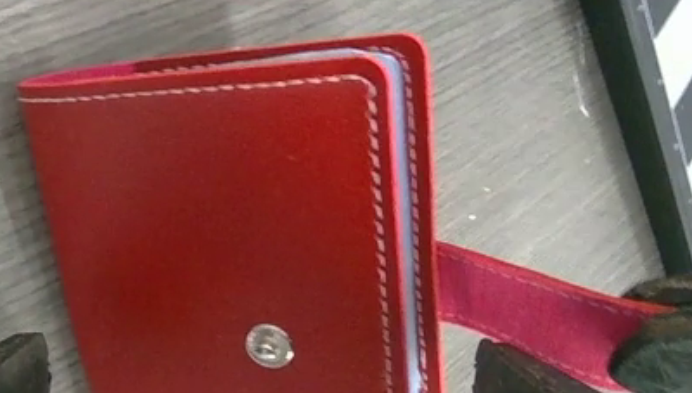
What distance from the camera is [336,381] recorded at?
140 millimetres

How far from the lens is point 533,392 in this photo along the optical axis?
0.115 m

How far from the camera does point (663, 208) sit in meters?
0.355

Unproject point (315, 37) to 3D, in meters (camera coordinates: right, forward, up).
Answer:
(-0.009, 0.201, 0.042)

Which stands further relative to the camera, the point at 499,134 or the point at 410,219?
the point at 499,134

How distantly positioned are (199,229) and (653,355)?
0.268 ft

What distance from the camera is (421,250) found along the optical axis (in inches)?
5.43

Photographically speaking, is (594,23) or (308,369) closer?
(308,369)

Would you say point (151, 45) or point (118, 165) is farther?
point (151, 45)

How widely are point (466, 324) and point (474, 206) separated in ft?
0.398

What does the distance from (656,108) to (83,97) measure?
0.790 feet

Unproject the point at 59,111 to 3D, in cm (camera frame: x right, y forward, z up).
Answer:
(-5.3, 13.5, 1.6)

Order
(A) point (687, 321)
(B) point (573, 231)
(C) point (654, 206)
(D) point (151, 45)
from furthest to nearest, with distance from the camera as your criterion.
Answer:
(C) point (654, 206) > (B) point (573, 231) > (D) point (151, 45) > (A) point (687, 321)

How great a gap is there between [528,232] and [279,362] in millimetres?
175

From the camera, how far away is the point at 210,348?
144 millimetres

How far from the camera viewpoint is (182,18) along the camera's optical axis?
0.562ft

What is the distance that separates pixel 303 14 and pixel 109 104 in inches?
3.08

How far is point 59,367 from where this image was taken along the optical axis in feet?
0.524

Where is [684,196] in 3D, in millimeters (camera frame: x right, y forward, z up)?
(147, 343, -1)

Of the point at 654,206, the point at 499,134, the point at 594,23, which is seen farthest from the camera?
the point at 654,206

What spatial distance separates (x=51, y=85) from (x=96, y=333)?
0.051 m

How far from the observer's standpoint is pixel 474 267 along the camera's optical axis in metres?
0.146

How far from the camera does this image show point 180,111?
5.11 inches
